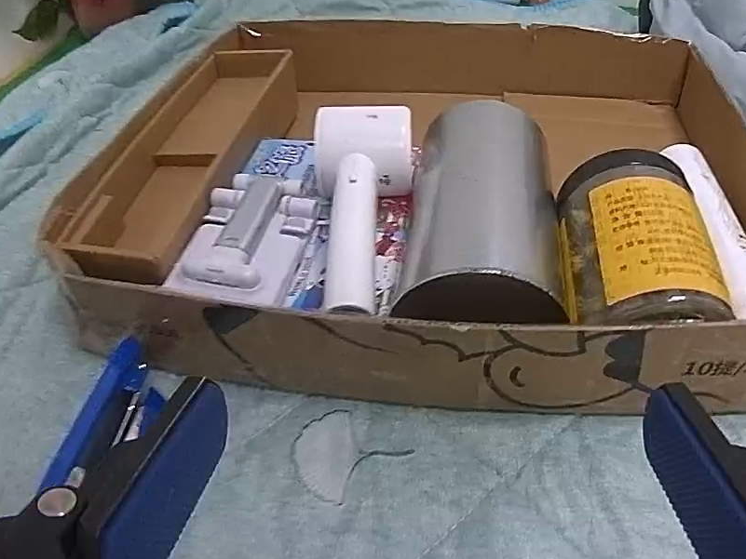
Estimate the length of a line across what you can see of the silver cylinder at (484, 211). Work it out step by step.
Physical size ~ 7.3 cm
Endpoints: (412, 208), (556, 214)
Size in the image = sqrt((556 - 412)**2 + (214 - 208)**2) = 144 px
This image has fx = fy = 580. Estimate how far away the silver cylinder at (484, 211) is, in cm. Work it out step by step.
Depth = focal length * physical size / size in the image = 580 * 7.3 / 144 = 29.4 cm
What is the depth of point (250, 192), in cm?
34.1
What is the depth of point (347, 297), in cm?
25.7
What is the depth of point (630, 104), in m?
0.508
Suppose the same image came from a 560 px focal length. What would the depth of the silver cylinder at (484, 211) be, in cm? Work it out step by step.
Depth = focal length * physical size / size in the image = 560 * 7.3 / 144 = 28.4 cm
